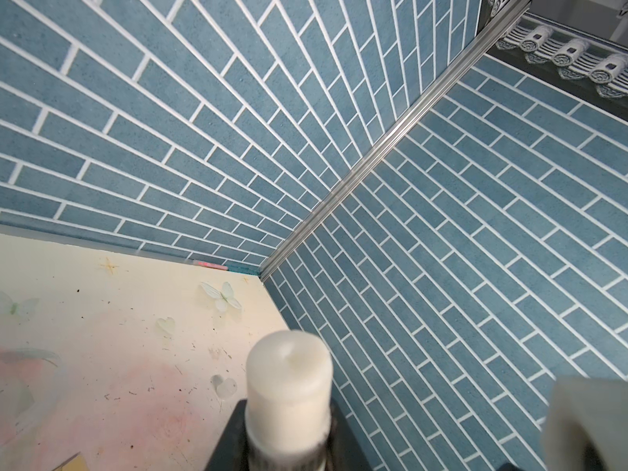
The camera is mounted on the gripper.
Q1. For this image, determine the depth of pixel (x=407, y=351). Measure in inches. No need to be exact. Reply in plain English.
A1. 27 in.

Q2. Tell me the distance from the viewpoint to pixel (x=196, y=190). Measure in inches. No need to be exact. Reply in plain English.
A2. That's 20 in.

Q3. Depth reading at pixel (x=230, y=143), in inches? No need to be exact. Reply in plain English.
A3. It's 19 in away.

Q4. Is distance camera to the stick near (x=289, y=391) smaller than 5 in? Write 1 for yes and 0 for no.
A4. 1

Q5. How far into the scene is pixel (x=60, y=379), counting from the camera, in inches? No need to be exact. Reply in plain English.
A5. About 10 in from the camera.

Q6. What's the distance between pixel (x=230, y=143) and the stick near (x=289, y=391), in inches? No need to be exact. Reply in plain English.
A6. Looks like 20 in.

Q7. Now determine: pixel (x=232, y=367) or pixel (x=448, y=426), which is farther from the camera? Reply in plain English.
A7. Pixel (x=448, y=426) lies farther out.

